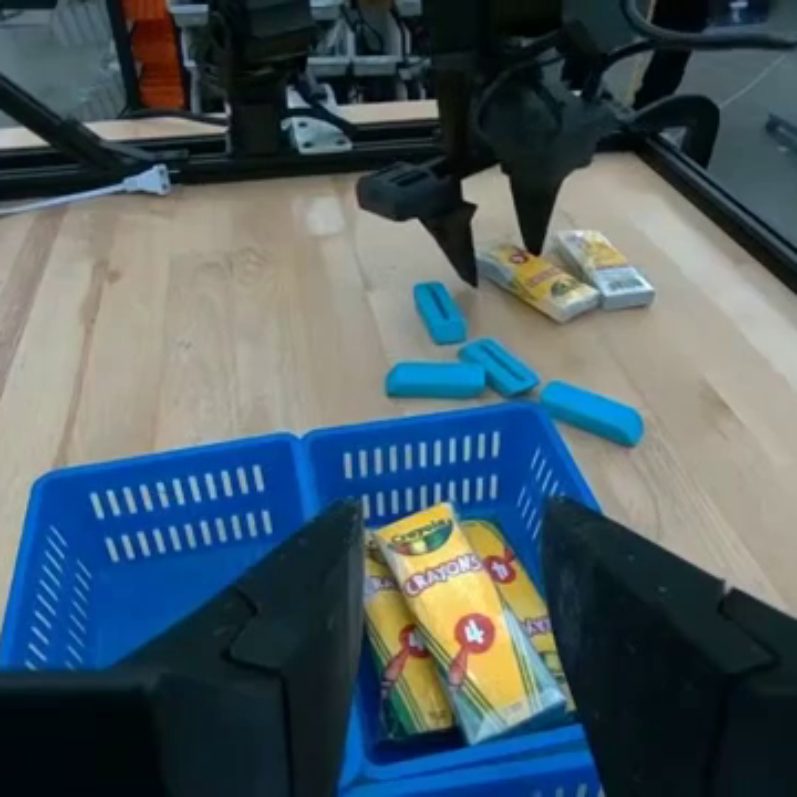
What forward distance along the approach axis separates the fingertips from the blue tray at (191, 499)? Roughly 19.2 centimeters ahead of the tips.
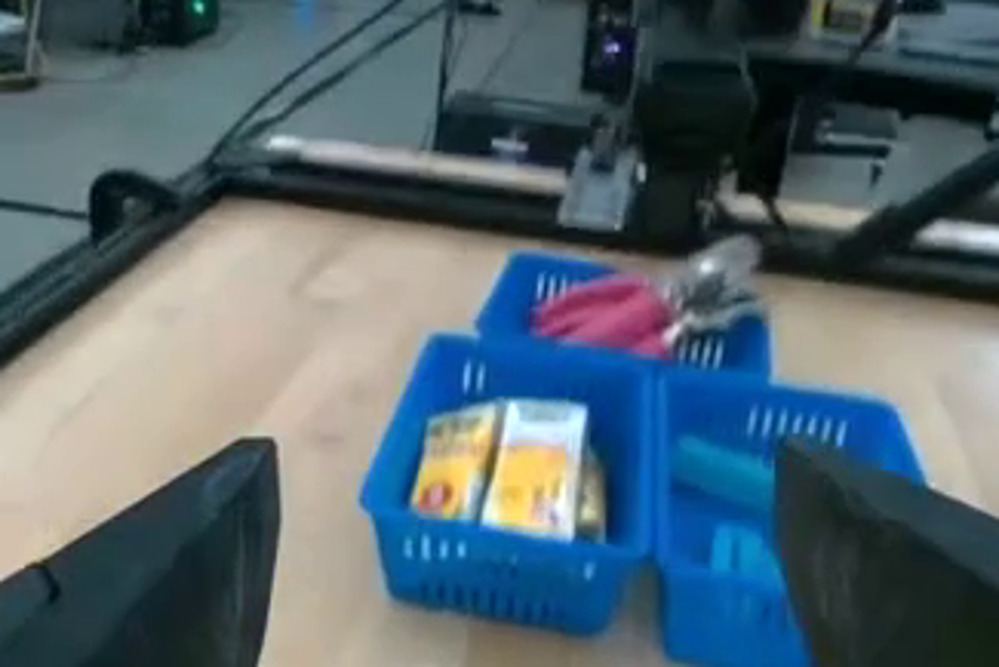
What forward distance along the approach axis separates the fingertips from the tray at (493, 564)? Roughly 22.9 centimeters ahead of the tips.
